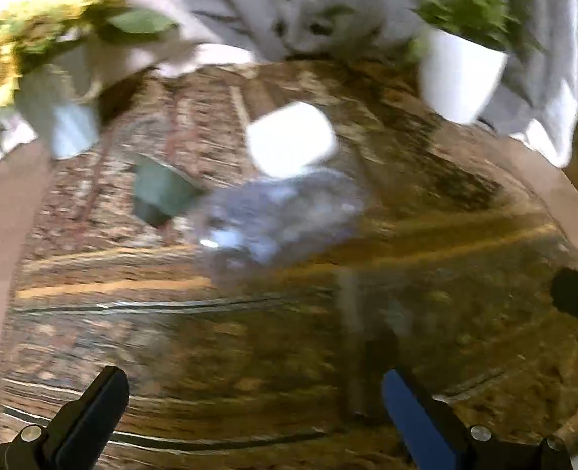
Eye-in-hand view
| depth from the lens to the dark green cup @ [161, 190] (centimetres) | 24 |
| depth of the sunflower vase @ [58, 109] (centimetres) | 31 |
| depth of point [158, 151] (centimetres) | 36 |
